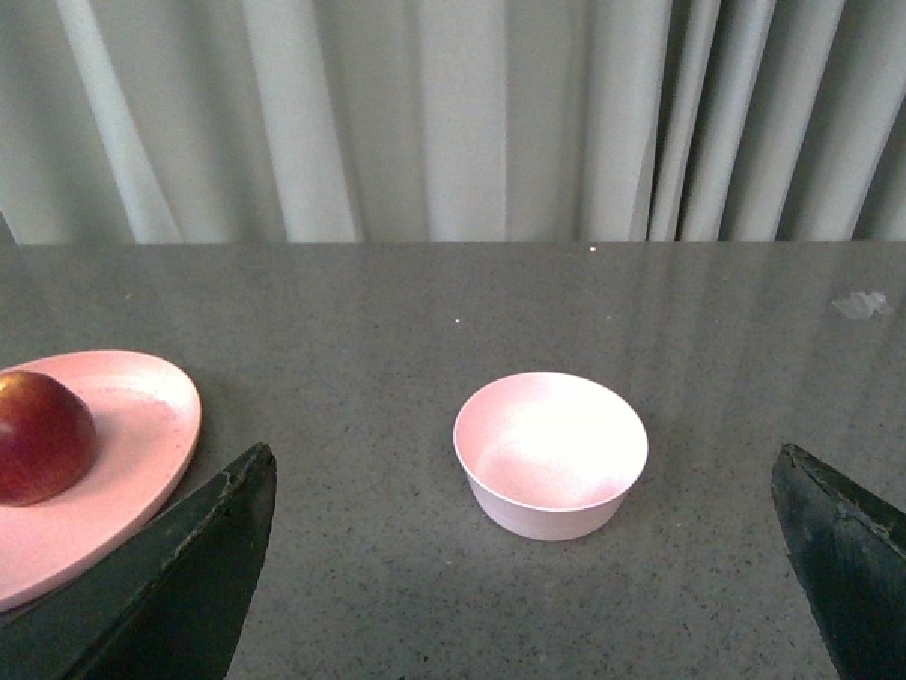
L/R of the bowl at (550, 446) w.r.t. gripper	right
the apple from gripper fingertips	15.4 inches
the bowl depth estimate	17.1 inches
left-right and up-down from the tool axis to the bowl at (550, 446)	1.8 inches to the right, 8.8 inches down
